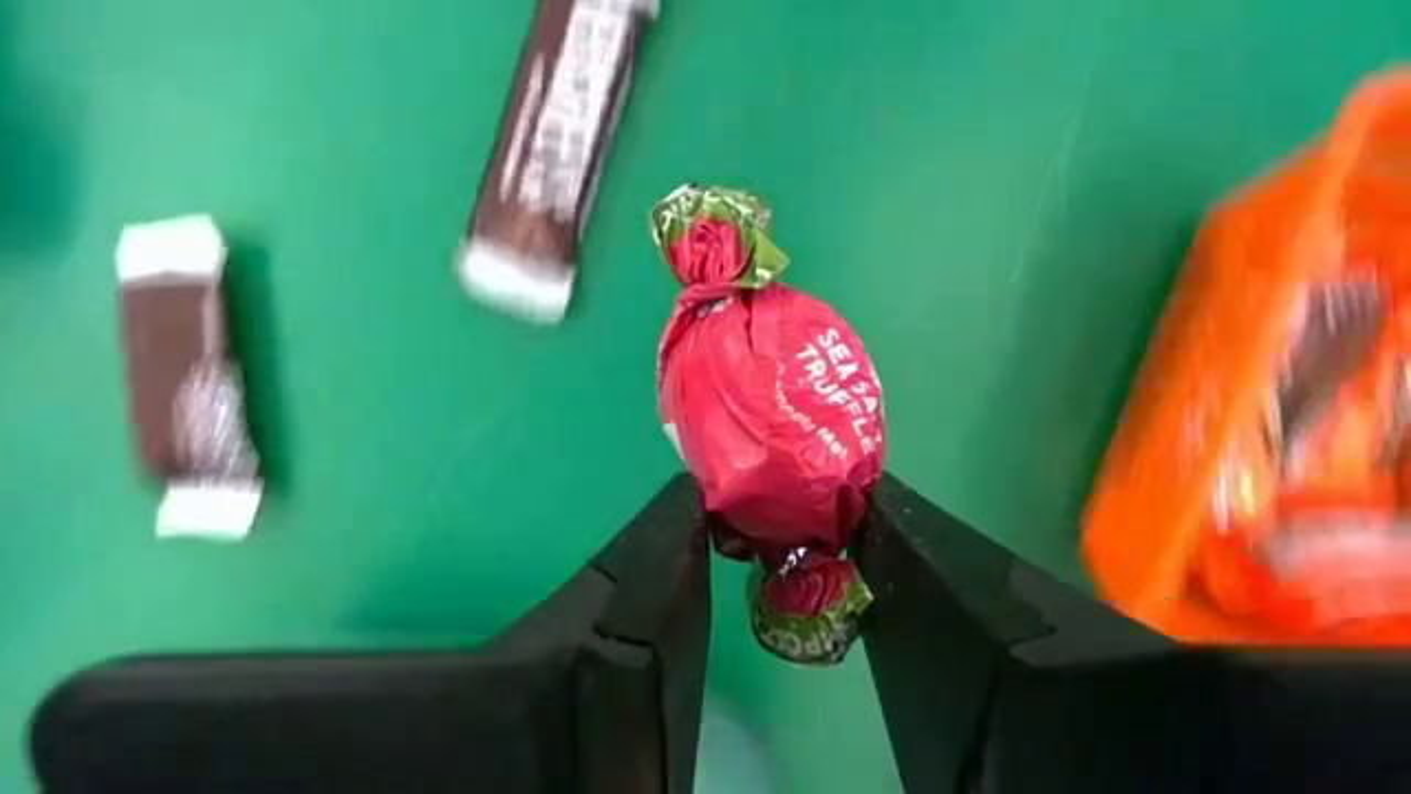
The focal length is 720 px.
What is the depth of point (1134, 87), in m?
0.171
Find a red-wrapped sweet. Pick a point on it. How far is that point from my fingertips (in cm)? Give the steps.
Where the fingertips would meet: pixel (772, 517), depth ~ 10.9 cm
Red-wrapped sweet: pixel (766, 376), depth ~ 9.4 cm
Forward = object depth - fingertip depth = 9.4 - 10.9 = -1.5 cm
Right of the fingertips ~ -0.2 cm
Down from the fingertips ~ -2.1 cm
Distance = sqrt(forward**2 + right**2 + down**2) = sqrt((-1.5)**2 + (-0.2)**2 + (-2.1)**2) = 2.6 cm
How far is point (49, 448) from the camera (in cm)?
20.2
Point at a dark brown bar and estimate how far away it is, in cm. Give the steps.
Pixel: (516, 261)
Edges: (498, 133), (602, 164)
Apparent size = sqrt((602 - 498)**2 + (164 - 133)**2) = 109 px
Actual size ~ 2.7 cm
Depth = focal length * actual size / apparent size = 720 * 2.7 / 109 = 17.8 cm
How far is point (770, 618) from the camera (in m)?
0.098
